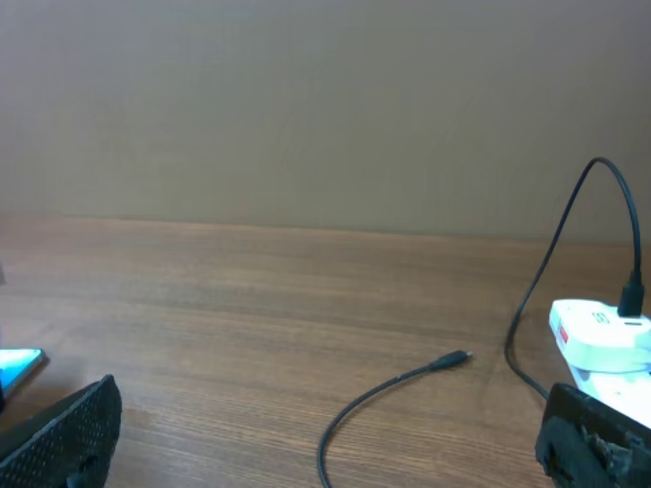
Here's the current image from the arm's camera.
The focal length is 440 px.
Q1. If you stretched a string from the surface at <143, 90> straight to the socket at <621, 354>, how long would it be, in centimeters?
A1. The distance is about 65.3 cm.

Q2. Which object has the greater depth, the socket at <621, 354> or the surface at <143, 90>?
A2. the surface at <143, 90>

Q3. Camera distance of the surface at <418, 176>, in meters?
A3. I'd estimate 0.594 m.

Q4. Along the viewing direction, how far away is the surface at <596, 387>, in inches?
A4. About 12.3 in.

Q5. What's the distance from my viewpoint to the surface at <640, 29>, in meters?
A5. 0.465 m, roughly.

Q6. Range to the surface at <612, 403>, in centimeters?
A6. Roughly 29.7 cm from the viewpoint.

